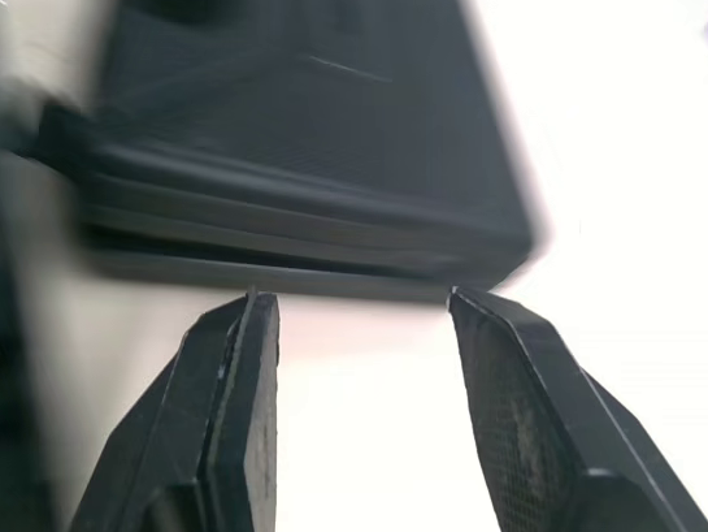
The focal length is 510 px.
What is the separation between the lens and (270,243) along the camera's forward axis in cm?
17.6

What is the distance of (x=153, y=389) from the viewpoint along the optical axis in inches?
2.54

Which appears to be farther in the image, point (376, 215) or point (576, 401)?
point (376, 215)

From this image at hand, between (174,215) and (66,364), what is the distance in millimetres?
66

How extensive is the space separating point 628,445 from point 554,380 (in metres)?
0.01

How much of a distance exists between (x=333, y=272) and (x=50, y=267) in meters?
0.10

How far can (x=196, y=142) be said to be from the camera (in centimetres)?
15.1

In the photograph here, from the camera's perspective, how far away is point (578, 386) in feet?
0.21

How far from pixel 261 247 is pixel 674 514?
5.53 inches

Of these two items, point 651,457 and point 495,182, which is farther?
point 495,182

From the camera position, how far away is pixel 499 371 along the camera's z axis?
0.08m

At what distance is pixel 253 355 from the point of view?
0.227ft

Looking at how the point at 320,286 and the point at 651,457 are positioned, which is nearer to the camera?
the point at 651,457

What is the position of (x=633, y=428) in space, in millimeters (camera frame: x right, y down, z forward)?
(33, 19, 62)

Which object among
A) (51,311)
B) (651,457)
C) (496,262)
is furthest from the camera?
(496,262)

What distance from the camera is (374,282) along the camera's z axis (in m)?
0.21

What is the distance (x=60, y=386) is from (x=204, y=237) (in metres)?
0.07

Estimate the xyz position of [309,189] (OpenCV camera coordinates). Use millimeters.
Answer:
(-14, -25, 163)

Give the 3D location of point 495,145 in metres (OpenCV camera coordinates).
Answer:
(0.062, -0.054, 0.228)

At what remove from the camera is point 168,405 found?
0.06m

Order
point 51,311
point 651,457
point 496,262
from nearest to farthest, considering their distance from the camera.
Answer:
1. point 651,457
2. point 51,311
3. point 496,262

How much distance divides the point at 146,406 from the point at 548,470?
5.0cm

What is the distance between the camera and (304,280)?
0.657 ft
